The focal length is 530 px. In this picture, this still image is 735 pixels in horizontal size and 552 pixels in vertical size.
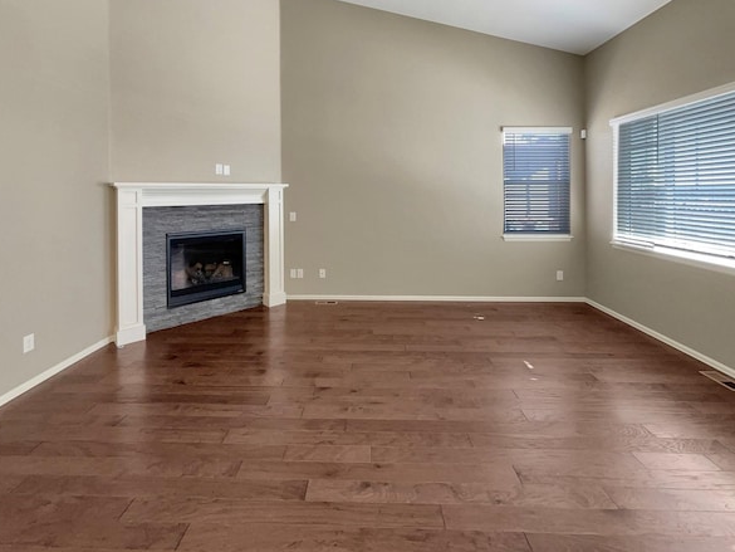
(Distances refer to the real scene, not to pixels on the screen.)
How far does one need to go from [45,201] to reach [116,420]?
1.74 m

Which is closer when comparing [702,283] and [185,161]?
[702,283]

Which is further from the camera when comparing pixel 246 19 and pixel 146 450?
pixel 246 19

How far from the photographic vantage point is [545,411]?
321 centimetres

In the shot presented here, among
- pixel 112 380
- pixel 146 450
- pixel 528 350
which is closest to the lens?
pixel 146 450

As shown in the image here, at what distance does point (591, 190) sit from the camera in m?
6.45

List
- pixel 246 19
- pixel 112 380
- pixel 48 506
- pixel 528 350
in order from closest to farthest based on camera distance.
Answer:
pixel 48 506, pixel 112 380, pixel 528 350, pixel 246 19

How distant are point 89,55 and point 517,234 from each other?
5005 mm

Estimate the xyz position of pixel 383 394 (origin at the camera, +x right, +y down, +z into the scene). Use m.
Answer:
(0.11, 0.78, 3.49)

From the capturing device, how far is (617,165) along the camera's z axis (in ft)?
18.8

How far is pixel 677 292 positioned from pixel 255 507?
400cm

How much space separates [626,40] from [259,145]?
4132 mm

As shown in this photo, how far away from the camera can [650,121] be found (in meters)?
5.03

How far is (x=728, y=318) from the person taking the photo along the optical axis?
387 cm

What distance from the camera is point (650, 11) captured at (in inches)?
192

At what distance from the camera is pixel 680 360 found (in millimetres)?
4230

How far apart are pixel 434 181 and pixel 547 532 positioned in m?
5.14

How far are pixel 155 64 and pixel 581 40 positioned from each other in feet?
15.1

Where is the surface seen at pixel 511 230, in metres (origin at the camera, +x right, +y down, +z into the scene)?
(1.85, -0.58, 6.73)

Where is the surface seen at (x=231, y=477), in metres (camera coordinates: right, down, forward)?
(-0.63, 0.93, 2.43)

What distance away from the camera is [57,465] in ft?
8.31

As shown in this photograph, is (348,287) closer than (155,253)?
No

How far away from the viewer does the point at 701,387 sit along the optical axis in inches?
142
